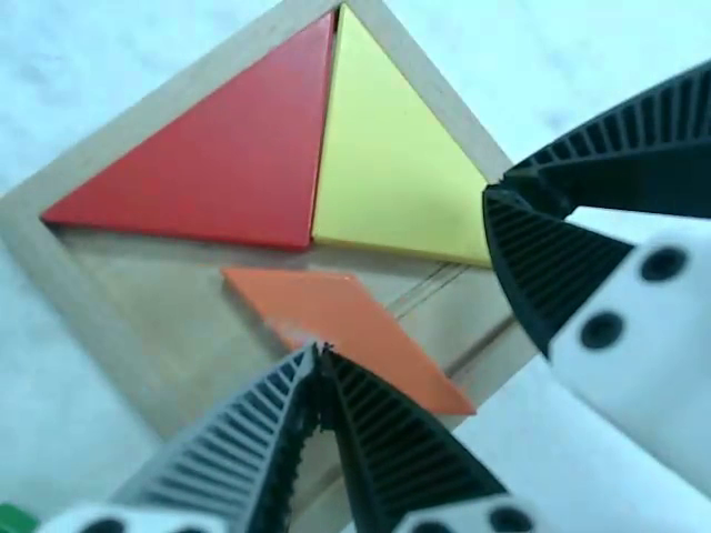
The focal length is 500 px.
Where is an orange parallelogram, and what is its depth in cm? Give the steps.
Position in the image: (343, 327)
Opposite edges: (225, 270), (436, 364)
Size in the image = sqrt((436 - 225)^2 + (364 - 270)^2) = 231 px
Actual size: about 6.5 cm
Distance = focal length * actual size / size in the image = 500 * 6.5 / 231 = 14.1 cm
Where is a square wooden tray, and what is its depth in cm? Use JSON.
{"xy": [167, 106], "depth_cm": 13.8}
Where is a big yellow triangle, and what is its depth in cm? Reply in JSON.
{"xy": [390, 166], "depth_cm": 14.4}
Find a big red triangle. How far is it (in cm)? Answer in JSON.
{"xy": [210, 166], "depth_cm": 13.9}
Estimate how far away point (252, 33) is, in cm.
14.2
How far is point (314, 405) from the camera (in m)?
0.115
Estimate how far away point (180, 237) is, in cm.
13.9
